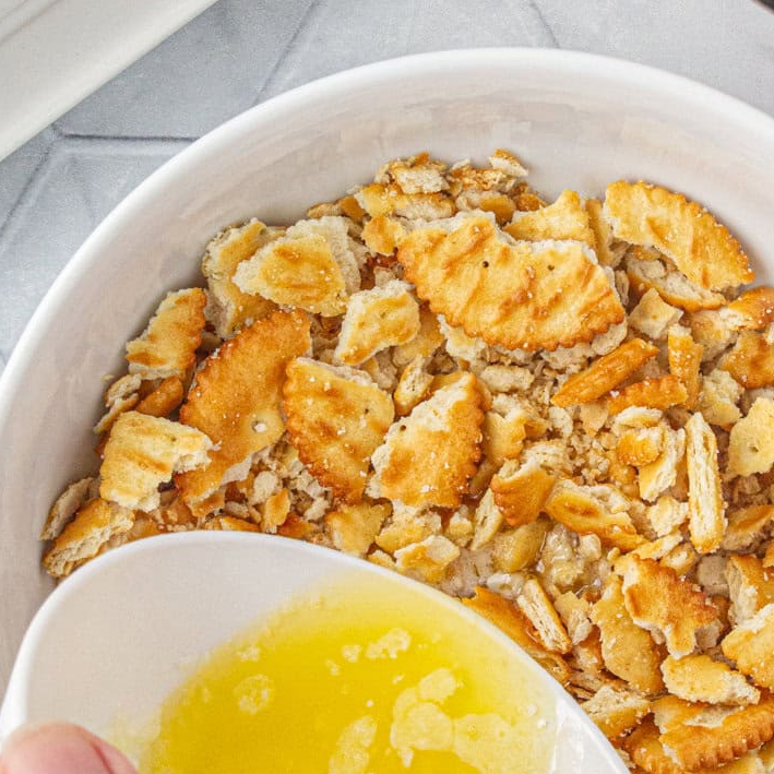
the cracker piece at pixel <511, 284> camera depth ... 38.6 cm.
estimated depth of pixel <250, 383> ... 38.7 cm.
lens-to-pixel <230, 501> distance ... 39.1 cm.
depth of pixel <753, 310> ... 39.9 cm.
distance from camera to pixel <430, 207> ... 39.5 cm.
Euclidean distance the cracker piece at pixel <511, 284> to pixel <430, 207> ... 2.2 cm.
distance from pixel <230, 501> to pixel <753, 310> ... 10.1 cm.
